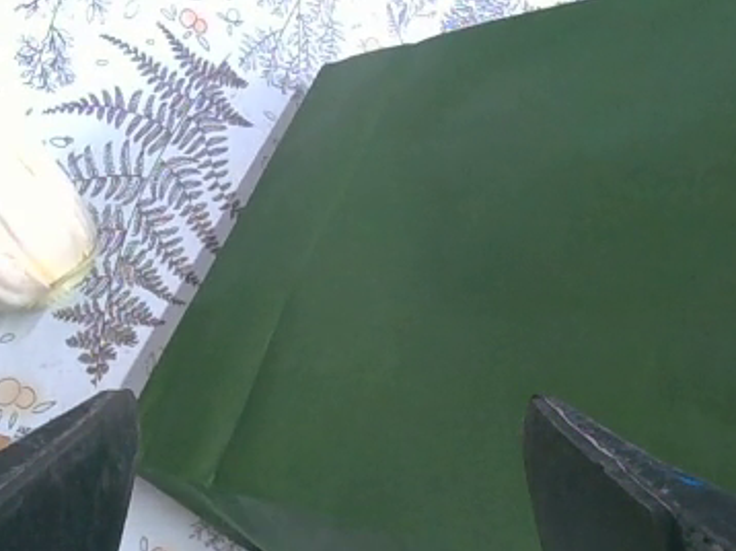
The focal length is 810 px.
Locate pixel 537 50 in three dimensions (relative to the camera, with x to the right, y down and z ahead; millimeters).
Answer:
(61, -81, 298)

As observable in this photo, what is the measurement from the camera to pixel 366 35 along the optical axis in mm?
436

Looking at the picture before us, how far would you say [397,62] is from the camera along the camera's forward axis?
1.161 ft

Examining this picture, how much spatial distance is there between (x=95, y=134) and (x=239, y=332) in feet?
0.34

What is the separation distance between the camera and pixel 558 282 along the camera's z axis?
227mm

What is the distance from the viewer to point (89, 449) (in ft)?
0.39

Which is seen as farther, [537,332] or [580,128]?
[580,128]

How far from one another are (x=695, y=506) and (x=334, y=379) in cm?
17.8

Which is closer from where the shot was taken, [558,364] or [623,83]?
[558,364]

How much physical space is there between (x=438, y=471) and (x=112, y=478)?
0.11 m

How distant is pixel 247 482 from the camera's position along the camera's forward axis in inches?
10.28

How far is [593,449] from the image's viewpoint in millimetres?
113

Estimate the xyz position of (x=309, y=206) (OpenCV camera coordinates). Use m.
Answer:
(-0.024, -0.028, 0.331)

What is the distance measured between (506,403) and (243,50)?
0.24 metres

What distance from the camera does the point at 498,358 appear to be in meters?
0.23

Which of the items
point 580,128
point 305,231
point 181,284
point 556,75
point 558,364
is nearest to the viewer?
point 558,364

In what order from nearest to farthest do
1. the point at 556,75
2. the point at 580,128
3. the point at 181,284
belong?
the point at 580,128 → the point at 556,75 → the point at 181,284

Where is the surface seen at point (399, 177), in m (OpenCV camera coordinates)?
(0.012, -0.036, 0.303)

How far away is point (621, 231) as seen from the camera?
22.4 cm

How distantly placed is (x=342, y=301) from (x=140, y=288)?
0.346 feet

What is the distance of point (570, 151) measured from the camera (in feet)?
0.84

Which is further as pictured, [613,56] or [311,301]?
[311,301]

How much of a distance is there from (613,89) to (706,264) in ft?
0.26
